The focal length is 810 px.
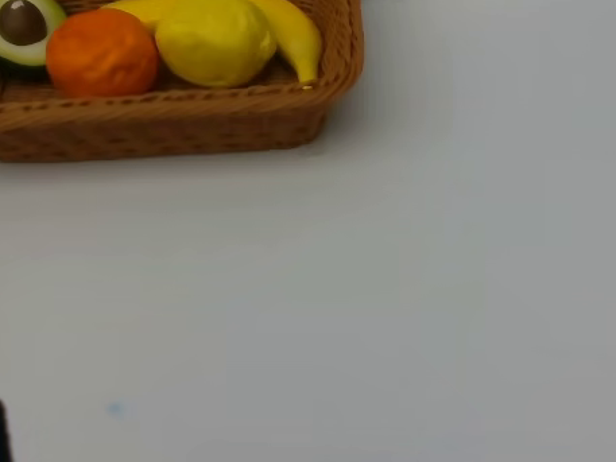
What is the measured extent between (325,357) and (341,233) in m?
0.091

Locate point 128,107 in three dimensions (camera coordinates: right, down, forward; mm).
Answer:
(-109, -75, 494)

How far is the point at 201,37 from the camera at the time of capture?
537mm

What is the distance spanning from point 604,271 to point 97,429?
0.953 feet

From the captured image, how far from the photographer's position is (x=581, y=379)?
0.417 meters

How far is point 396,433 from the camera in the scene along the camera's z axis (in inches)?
15.98

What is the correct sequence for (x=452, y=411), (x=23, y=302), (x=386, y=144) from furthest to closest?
(x=386, y=144), (x=23, y=302), (x=452, y=411)

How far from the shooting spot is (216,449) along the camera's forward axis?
0.409 meters

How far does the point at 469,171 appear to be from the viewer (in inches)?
20.72

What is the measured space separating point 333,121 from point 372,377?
213 millimetres

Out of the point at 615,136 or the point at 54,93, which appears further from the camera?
the point at 54,93

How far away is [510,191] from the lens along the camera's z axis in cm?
51.1

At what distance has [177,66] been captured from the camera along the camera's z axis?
559 millimetres

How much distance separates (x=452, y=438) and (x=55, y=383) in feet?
0.699

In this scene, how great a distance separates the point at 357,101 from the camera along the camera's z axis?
586 mm

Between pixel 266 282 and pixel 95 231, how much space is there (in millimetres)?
122

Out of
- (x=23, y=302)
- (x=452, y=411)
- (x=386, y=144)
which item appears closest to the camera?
(x=452, y=411)

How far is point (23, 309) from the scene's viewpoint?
48.2 cm

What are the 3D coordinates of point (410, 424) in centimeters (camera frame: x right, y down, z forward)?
(5.1, 9.7, 40.8)

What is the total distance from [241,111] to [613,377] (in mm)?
256

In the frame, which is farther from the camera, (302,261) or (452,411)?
(302,261)

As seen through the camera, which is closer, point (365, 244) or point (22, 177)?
point (365, 244)

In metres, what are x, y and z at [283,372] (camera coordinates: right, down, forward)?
(-0.013, 0.076, 0.436)
